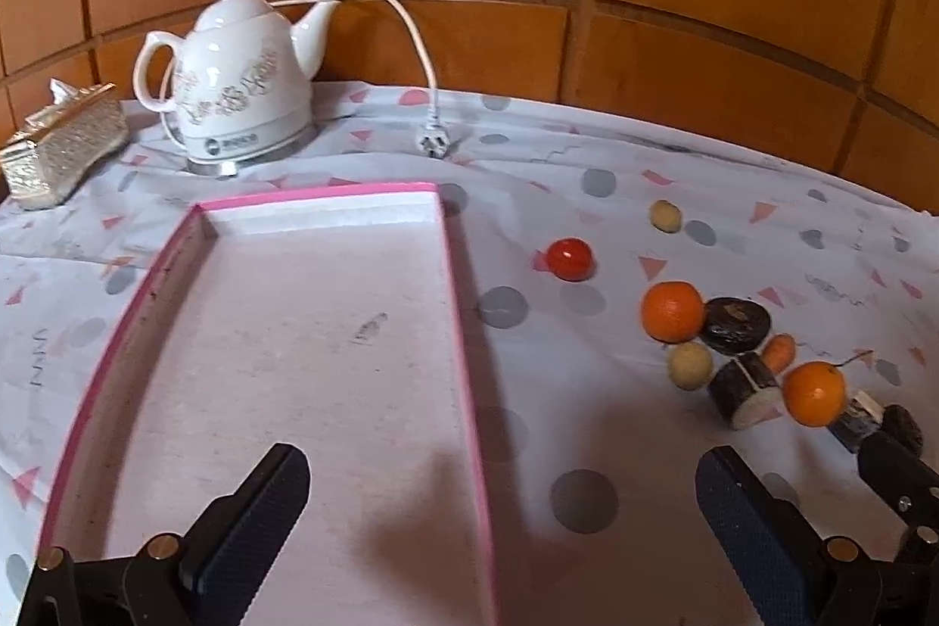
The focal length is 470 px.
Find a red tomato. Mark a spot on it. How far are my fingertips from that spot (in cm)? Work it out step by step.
Where the fingertips would meet: at (499, 429), depth ~ 13.1 cm
Red tomato: at (570, 258), depth ~ 28.6 cm
Ahead = object depth - fingertip depth = 28.6 - 13.1 = 15.5 cm
Right of the fingertips ~ 4.4 cm
Down from the fingertips ~ -6.6 cm
Straight-line distance = sqrt(ahead**2 + right**2 + down**2) = sqrt(15.5**2 + 4.4**2 + (-6.6)**2) = 17.4 cm
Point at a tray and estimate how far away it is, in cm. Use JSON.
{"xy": [301, 316], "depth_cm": 24.4}
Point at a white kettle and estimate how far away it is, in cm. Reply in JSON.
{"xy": [247, 66], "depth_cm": 32.9}
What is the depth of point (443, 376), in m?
0.22
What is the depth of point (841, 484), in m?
0.19
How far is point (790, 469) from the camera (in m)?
0.20
